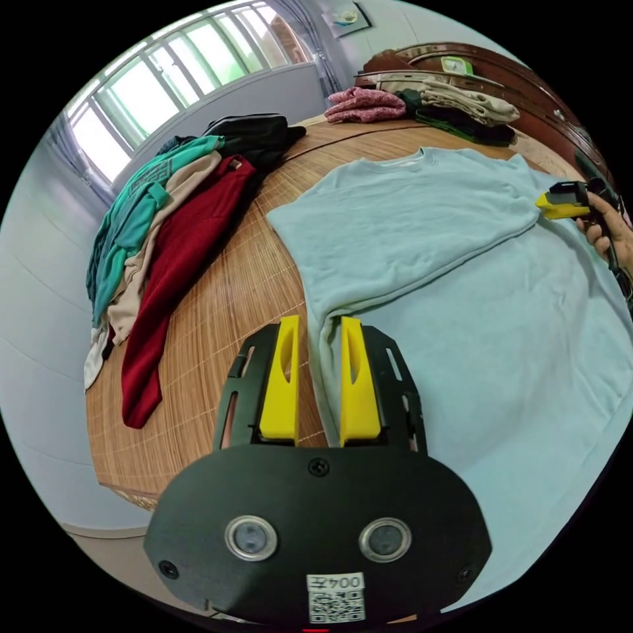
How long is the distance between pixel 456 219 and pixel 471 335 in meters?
0.215

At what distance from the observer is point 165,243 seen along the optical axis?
16.02 inches

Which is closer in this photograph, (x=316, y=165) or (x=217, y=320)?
(x=217, y=320)

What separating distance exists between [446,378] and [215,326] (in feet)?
1.153

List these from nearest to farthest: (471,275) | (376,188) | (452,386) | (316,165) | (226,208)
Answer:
(452,386) < (471,275) < (376,188) < (226,208) < (316,165)

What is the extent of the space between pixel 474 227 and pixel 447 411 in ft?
0.965

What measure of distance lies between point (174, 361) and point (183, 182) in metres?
0.525

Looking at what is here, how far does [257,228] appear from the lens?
0.400 meters

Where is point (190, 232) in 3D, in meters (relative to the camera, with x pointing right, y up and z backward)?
(-0.330, 0.233, -0.384)

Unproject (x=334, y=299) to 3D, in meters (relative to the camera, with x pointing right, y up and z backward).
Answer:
(0.019, 0.027, -0.217)

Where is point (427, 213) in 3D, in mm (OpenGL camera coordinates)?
(193, 190, -262)

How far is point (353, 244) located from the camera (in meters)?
0.271

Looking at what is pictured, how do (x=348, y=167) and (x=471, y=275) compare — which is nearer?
(x=471, y=275)

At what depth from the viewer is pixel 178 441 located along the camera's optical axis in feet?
0.759

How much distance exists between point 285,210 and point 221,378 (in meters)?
0.345

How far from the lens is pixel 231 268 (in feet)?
1.184

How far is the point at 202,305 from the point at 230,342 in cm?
13.8

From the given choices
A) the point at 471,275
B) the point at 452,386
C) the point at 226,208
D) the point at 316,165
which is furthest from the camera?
the point at 316,165

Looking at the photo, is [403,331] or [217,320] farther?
[217,320]

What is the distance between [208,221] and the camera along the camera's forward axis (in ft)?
1.253

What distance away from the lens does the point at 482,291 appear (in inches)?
7.25

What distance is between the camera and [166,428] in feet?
0.824

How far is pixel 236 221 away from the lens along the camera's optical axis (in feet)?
1.453
